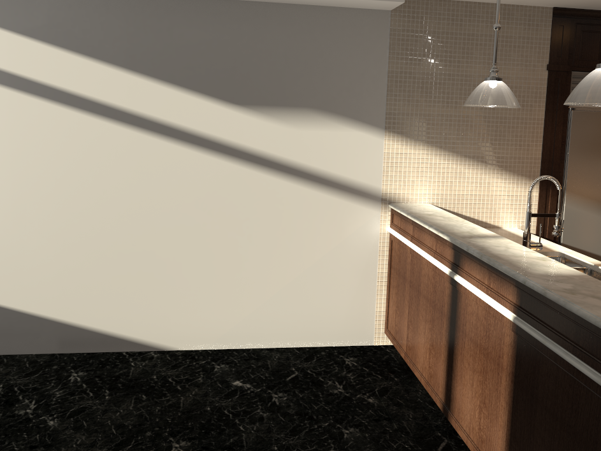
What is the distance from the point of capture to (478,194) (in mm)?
4254

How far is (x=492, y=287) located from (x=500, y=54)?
85.5 inches

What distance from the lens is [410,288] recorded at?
380cm

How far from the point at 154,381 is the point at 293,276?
117cm

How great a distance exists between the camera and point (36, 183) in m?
3.80

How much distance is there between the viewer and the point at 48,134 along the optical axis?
147 inches

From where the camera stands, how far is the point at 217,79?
382 cm

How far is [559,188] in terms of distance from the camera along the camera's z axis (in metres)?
3.13

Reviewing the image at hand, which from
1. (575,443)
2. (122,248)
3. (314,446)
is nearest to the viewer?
(575,443)

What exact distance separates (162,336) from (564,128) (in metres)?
3.38

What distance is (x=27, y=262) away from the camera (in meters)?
3.90

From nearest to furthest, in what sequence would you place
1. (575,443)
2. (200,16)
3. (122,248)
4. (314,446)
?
(575,443) → (314,446) → (200,16) → (122,248)

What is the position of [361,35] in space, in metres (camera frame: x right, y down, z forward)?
(0.43, -1.35, 3.89)

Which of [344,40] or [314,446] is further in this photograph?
[344,40]

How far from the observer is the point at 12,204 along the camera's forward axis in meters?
3.81

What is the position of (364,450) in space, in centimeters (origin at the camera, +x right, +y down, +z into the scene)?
(34, 116, 306)

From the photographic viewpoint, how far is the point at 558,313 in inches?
84.2

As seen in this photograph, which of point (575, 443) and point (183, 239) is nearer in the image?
point (575, 443)

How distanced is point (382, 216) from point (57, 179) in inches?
90.6

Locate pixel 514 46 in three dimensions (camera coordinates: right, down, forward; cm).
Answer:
(160, -133, 406)

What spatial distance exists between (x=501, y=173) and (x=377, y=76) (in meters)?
1.22

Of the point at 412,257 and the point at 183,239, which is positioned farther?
the point at 183,239

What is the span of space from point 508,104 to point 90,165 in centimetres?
271
